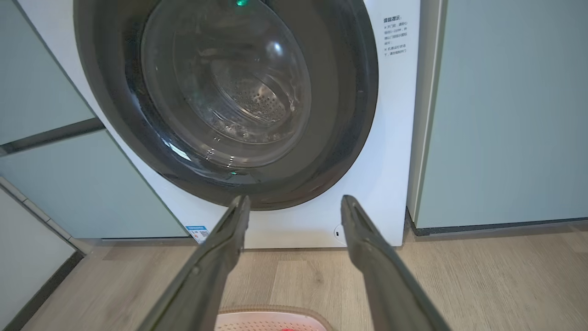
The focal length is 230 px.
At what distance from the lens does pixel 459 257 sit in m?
0.554

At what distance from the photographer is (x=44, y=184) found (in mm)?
662

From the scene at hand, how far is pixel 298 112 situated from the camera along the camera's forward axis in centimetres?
40.4

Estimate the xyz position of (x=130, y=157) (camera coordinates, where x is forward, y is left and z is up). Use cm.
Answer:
(52.7, 38.0, 1.5)

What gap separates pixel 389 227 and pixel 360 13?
0.462m

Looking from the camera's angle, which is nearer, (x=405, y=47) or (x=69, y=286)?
(x=405, y=47)

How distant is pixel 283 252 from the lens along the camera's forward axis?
0.685 m

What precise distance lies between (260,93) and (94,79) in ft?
0.950

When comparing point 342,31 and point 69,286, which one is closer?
point 342,31

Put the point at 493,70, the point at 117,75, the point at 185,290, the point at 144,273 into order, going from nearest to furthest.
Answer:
the point at 185,290 < the point at 493,70 < the point at 117,75 < the point at 144,273

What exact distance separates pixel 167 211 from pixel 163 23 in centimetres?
49.7

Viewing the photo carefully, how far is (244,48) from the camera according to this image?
0.361 metres

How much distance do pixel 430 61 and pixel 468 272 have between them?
50.0 cm

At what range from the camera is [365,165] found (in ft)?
1.463

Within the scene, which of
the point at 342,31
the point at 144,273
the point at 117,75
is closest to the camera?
the point at 342,31

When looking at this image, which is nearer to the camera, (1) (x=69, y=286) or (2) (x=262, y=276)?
(2) (x=262, y=276)

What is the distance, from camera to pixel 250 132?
18.02 inches

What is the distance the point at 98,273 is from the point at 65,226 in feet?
0.710

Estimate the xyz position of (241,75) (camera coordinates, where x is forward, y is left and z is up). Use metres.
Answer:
(0.390, 0.087, 0.153)

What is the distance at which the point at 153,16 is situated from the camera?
0.333 meters

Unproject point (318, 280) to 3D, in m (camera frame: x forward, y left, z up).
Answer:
(0.593, -0.069, -0.307)

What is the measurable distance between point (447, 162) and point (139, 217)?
2.749 ft

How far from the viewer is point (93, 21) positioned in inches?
12.79
